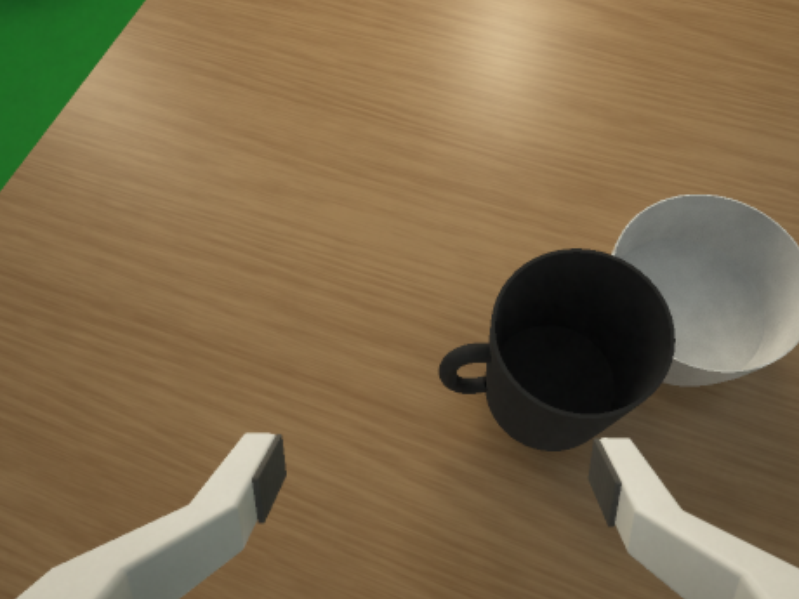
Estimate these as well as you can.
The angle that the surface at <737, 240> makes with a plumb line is 7 degrees.
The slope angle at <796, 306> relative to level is 87 degrees.
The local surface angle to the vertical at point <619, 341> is 0 degrees.
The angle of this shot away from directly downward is 26 degrees.
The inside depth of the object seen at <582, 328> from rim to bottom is 97 mm.
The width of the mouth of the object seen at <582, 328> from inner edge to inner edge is 82 mm.
